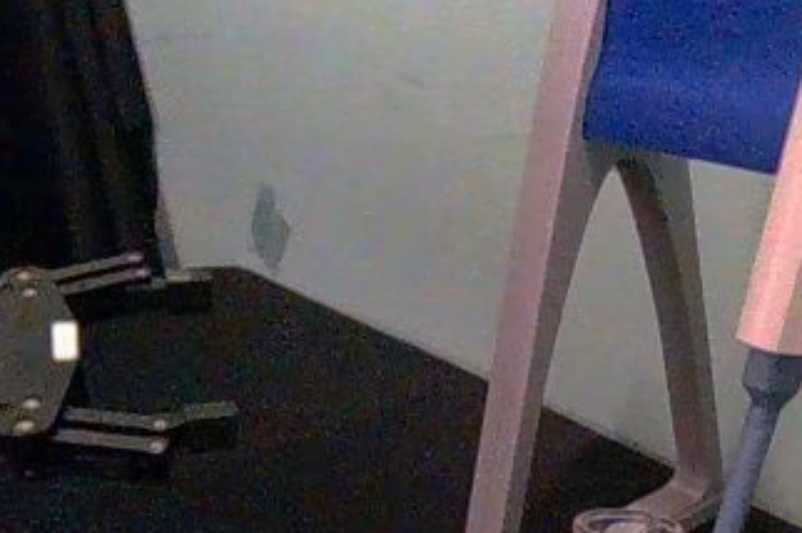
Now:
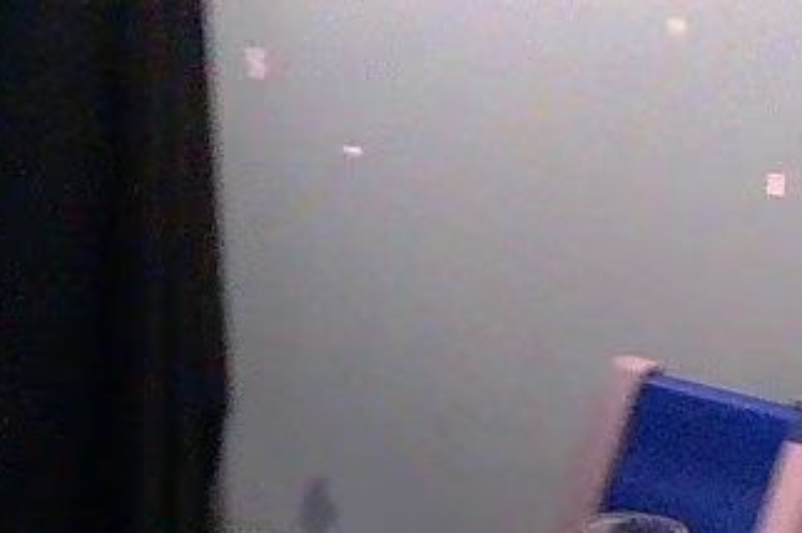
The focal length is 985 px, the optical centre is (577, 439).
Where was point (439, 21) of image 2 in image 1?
out of view
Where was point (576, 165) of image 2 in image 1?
out of view
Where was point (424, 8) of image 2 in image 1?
out of view
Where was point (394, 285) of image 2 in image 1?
out of view
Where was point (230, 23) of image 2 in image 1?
out of view
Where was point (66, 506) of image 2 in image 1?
out of view
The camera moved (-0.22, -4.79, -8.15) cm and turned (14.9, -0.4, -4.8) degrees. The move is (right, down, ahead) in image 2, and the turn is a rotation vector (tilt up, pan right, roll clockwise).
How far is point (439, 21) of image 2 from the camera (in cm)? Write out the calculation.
In image 1: out of view, so can't triangulate
Depth ~ 70.0 cm
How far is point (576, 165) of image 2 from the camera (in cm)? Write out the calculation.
In image 1: out of view, so can't triangulate
Depth ~ 61.4 cm
